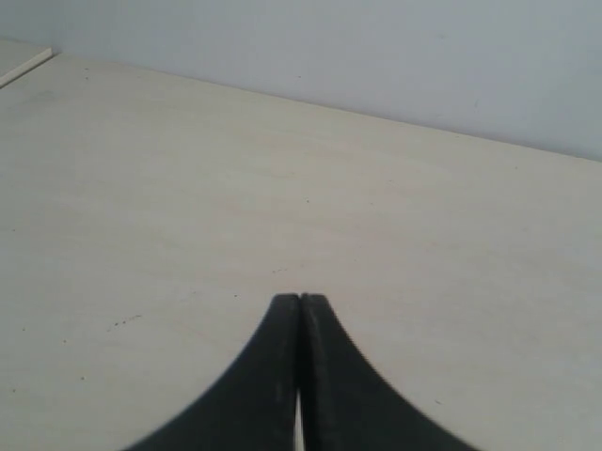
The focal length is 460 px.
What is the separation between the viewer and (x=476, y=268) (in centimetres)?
43.0

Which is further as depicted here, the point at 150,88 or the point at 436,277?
the point at 150,88

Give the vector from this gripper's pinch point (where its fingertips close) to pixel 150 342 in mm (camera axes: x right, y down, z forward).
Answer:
(-101, 60, 191)

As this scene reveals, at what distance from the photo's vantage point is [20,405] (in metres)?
0.26

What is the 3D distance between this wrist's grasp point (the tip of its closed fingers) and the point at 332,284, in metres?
0.27

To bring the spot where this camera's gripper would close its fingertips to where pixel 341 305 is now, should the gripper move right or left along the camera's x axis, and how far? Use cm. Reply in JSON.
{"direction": "right", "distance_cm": 3.2}

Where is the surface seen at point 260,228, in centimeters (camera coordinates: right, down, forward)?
(-3.6, 2.2, 42.8)

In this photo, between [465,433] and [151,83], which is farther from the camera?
[151,83]

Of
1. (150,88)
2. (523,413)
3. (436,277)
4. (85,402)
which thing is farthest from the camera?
(150,88)

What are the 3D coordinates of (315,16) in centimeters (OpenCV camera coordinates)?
(2.2, -25.0, 61.7)

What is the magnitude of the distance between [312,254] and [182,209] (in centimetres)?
12.9

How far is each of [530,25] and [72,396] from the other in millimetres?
632

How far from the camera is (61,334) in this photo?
1.002 feet

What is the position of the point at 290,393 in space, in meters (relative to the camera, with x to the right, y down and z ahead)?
(-0.001, 0.031, 0.076)

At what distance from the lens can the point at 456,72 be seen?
0.64 meters

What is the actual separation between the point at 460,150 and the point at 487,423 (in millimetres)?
408

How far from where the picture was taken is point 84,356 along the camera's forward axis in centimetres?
29.5

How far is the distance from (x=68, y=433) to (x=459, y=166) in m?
0.51

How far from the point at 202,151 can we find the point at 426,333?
1.015 feet

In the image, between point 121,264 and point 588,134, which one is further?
point 588,134

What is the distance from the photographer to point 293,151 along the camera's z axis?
557 mm

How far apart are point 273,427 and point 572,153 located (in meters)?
0.76

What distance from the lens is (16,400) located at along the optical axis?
0.872 ft

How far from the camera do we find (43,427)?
25.7cm

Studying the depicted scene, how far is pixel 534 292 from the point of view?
0.42 metres

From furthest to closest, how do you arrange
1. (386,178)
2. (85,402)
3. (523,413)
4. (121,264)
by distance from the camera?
(386,178) > (121,264) > (523,413) > (85,402)

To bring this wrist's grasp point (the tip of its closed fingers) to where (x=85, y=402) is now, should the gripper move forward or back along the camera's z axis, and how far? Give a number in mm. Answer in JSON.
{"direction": "forward", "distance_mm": 152}
